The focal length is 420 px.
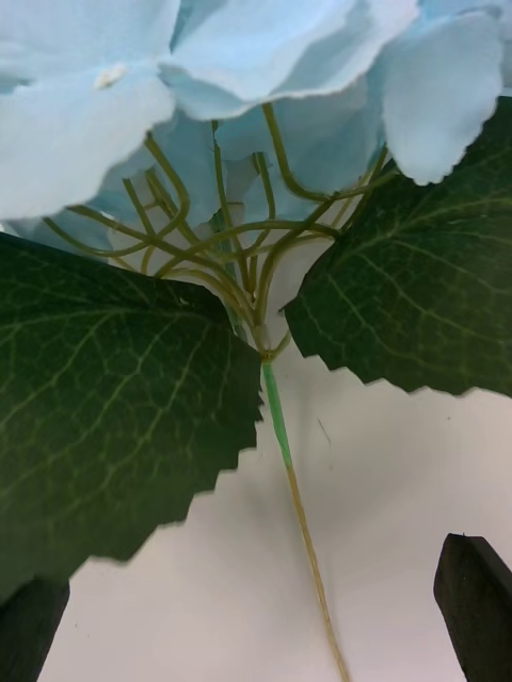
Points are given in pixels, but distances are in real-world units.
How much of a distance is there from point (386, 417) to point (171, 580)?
0.359ft

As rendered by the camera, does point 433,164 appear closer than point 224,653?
Yes

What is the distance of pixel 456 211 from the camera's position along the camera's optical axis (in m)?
0.079

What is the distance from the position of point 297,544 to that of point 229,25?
0.173 meters

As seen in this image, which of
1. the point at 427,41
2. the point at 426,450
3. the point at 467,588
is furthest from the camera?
the point at 426,450

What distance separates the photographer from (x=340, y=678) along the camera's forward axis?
0.625 feet

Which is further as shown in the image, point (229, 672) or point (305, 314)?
point (229, 672)

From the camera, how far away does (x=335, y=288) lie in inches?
3.37

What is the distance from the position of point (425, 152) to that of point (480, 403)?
0.414ft

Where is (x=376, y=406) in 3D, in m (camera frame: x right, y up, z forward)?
(0.047, -0.025, 0.161)

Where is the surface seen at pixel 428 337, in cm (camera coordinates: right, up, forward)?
(2.9, 0.1, 7.0)

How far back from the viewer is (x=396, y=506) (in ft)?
0.565

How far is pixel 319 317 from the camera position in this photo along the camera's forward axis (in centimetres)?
8.5

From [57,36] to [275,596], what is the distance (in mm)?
195

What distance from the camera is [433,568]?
0.181m

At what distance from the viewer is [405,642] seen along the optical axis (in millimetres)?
189

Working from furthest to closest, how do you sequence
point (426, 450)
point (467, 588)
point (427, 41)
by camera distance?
point (426, 450)
point (467, 588)
point (427, 41)

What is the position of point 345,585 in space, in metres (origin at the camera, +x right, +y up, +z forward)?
(0.039, -0.105, 0.179)

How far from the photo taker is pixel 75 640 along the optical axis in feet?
0.561

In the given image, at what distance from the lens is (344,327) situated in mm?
80

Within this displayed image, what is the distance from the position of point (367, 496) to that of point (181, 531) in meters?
0.076

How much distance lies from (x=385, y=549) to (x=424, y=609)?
39 millimetres

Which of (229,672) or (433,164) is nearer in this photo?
(433,164)
